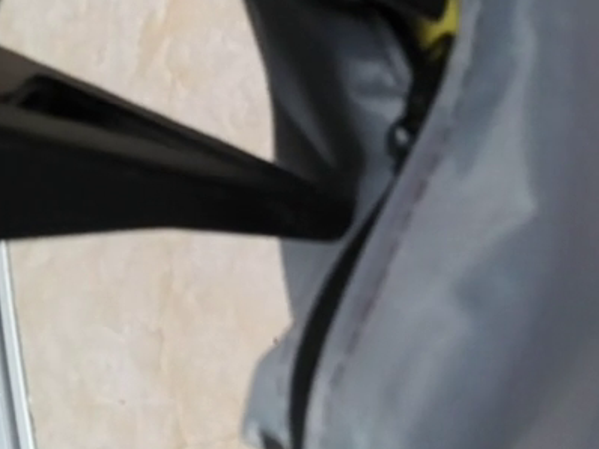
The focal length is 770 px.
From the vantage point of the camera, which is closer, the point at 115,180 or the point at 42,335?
the point at 115,180

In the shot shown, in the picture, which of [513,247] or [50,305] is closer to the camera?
[513,247]

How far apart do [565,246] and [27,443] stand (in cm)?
30.4

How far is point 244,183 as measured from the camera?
0.111 meters

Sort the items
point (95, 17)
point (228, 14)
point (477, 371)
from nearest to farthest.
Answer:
1. point (477, 371)
2. point (228, 14)
3. point (95, 17)

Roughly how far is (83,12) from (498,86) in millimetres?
287

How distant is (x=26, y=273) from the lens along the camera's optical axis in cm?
34.2

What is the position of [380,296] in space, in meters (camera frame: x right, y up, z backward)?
(0.009, -0.008, -0.087)

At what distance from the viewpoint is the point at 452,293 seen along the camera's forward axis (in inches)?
3.30

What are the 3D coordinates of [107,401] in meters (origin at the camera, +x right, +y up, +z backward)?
(-0.078, -0.072, -0.304)

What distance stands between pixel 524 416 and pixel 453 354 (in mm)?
14

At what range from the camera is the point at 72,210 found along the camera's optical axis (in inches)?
3.92

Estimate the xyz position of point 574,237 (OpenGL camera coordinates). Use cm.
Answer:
(3.2, -0.2, -8.7)

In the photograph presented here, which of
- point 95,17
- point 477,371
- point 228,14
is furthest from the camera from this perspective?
point 95,17

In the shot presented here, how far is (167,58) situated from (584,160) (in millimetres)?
237

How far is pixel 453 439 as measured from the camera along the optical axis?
8.3 cm

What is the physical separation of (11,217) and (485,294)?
0.196ft

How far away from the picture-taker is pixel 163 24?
30.4cm

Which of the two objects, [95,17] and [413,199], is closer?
[413,199]

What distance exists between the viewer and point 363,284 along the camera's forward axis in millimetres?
89

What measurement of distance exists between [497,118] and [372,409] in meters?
0.036

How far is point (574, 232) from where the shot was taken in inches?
3.41

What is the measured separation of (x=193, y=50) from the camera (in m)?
0.293
